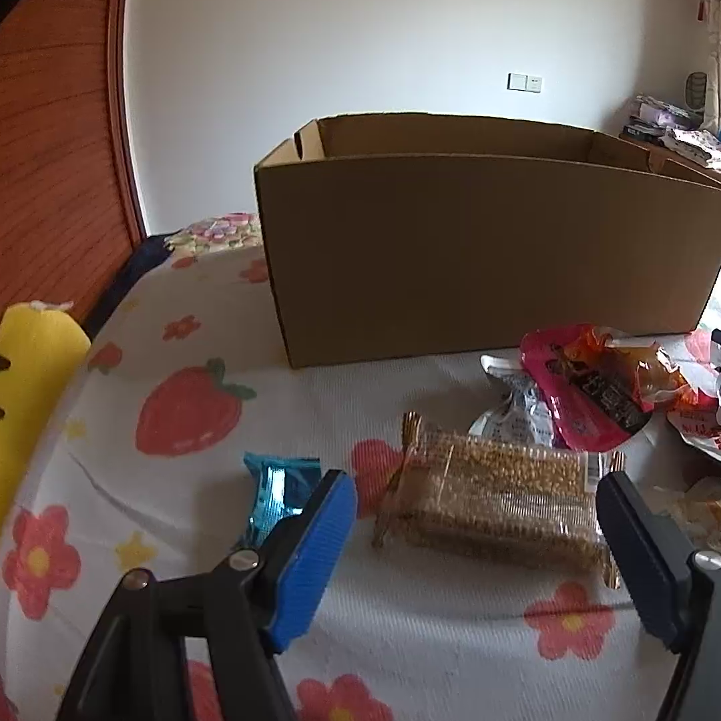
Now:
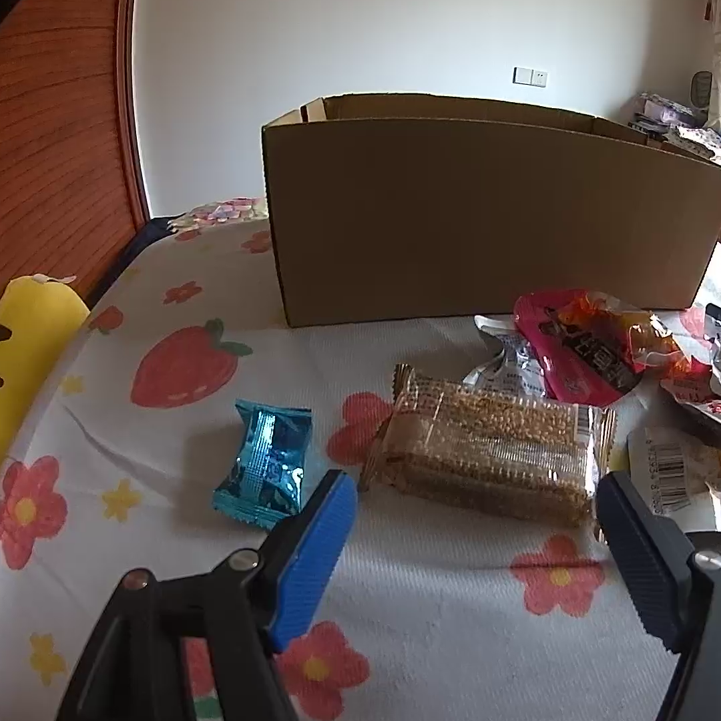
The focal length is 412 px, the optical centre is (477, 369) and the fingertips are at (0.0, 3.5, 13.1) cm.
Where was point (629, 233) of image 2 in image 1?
[635, 262]
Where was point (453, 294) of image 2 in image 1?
[454, 329]
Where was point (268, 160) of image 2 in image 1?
[262, 202]
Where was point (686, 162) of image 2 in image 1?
[690, 187]
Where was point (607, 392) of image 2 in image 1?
[616, 433]
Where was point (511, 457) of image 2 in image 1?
[522, 512]
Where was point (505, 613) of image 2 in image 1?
[520, 659]
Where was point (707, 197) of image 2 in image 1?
[711, 222]
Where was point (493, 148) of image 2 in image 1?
[497, 184]
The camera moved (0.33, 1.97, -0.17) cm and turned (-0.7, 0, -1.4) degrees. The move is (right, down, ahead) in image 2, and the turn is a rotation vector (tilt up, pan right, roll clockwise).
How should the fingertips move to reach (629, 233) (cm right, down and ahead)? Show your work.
In image 1: (635, 262)
Lens distortion: too large to triangulate
Estimated depth ≈ 24.3 cm
Right of the camera ≈ 9.8 cm
Down from the camera ≈ -8.8 cm
Offset = (right, down, depth) − fingertips = (9.8, -8.8, 24.3) − (0.0, 3.5, 13.1) = (9.8, -12.3, 11.2) cm
Would closing now pinch that exact spot? no
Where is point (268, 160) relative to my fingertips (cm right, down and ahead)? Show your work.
In image 1: (262, 202)
Lens distortion: too large to triangulate
Estimated depth ≈ 16.3 cm
Right of the camera ≈ -10.3 cm
Down from the camera ≈ -10.2 cm
Offset = (right, down, depth) − fingertips = (-10.3, -10.2, 16.3) − (0.0, 3.5, 13.1) = (-10.3, -13.7, 3.2) cm
Would closing now pinch that exact spot? no
